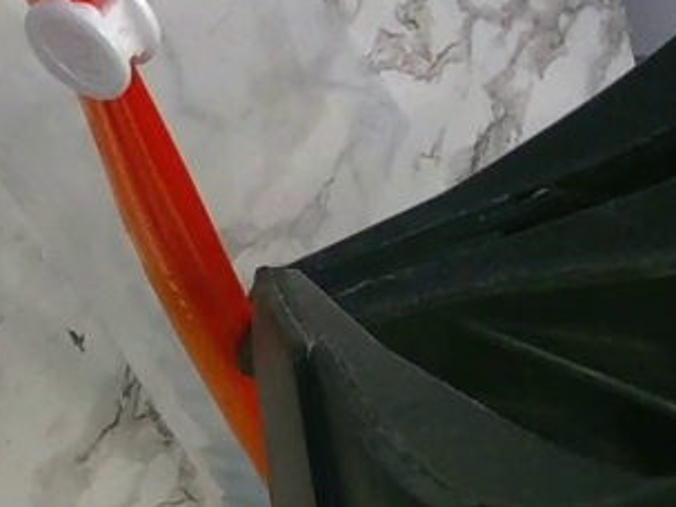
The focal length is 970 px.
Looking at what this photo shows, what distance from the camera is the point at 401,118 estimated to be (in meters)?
0.432

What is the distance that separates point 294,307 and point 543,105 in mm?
463

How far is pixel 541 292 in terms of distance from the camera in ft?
0.520

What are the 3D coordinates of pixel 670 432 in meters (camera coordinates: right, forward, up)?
(0.053, 0.172, -0.029)

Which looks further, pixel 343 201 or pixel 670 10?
pixel 670 10

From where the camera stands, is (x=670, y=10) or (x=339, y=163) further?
(x=670, y=10)

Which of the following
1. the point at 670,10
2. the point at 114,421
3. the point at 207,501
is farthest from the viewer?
the point at 670,10

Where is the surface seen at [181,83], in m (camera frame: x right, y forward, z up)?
(-0.052, 0.312, 0.056)

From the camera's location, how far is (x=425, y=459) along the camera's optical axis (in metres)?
0.080

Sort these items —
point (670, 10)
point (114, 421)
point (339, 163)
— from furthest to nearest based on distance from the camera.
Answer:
point (670, 10), point (339, 163), point (114, 421)

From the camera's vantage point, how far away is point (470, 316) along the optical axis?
0.162 m

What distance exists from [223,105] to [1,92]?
0.096m

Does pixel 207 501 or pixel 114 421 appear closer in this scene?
pixel 114 421

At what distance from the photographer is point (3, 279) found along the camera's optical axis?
253 millimetres

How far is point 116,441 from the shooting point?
0.289m

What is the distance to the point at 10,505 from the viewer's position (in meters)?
0.255

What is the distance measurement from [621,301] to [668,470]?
0.034m

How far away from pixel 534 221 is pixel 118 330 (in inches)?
6.39

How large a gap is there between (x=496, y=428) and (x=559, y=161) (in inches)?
3.12

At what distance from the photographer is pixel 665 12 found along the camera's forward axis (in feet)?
2.351

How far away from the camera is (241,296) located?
0.163m

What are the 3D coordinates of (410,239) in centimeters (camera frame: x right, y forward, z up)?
(1.1, 16.5, 0.3)
